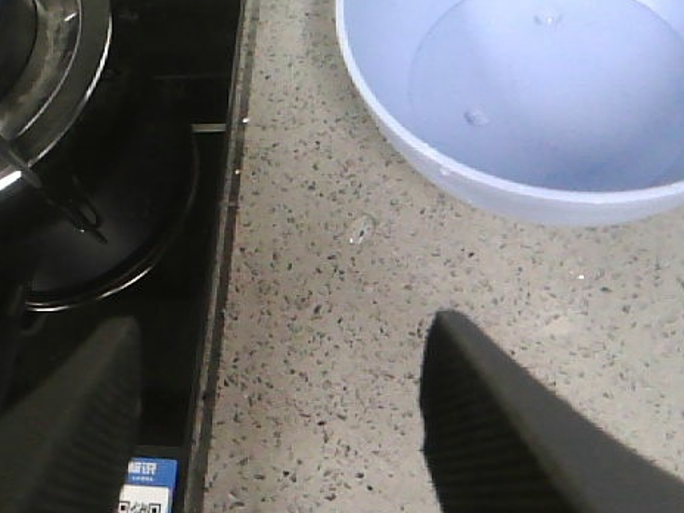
**I need to point straight at the light blue bowl seen at (549, 24). How much left/right, how much up/down?
a. left 10.7 centimeters, up 2.3 centimeters
b. right 10.7 centimeters, down 2.3 centimeters
c. left 10.7 centimeters, down 2.3 centimeters
d. right 10.7 centimeters, up 2.3 centimeters**
d

**how far ahead along the gripper direction is the light blue bowl seen at (549, 24)
a. 19.6 centimeters
b. 11.3 centimeters
c. 34.1 centimeters**
a

